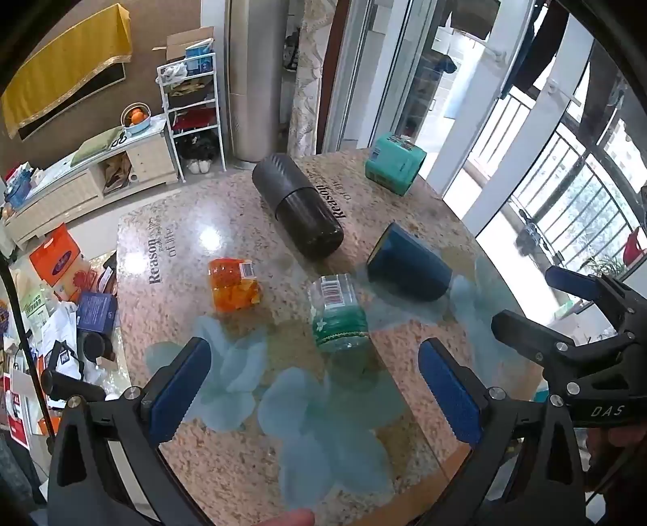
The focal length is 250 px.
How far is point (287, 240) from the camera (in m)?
0.38
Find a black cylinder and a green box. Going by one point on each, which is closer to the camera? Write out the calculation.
Black cylinder: at (290, 196), depth: about 33.4 cm
Green box: at (394, 163), depth: about 40.9 cm
Comparison: 33.4 < 40.9
Answer: black cylinder
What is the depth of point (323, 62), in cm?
108.5
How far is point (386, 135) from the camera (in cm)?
41.6
